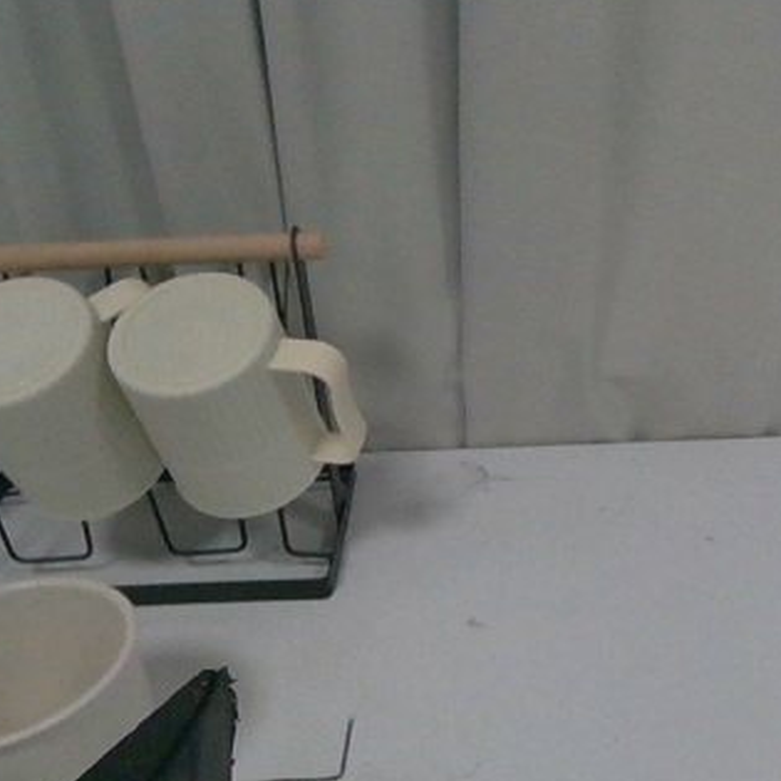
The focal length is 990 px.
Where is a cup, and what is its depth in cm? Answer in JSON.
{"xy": [214, 380], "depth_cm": 41.5}
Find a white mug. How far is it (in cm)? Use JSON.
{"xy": [11, 688], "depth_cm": 40.3}
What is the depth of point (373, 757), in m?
0.428
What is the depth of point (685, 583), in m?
0.527
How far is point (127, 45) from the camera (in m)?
0.467
